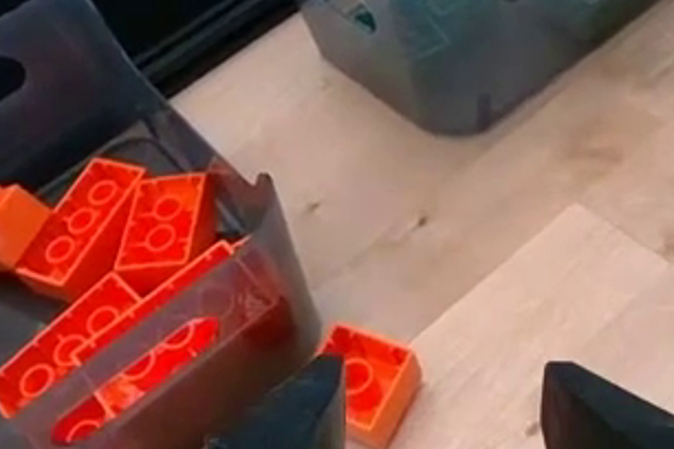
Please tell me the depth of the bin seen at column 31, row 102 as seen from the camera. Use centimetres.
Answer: 33.1 centimetres
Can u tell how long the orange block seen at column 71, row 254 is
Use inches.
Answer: 2.6 inches
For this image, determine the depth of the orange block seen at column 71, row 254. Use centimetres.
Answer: 29.4 centimetres
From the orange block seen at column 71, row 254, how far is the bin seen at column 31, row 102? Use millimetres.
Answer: 88 millimetres
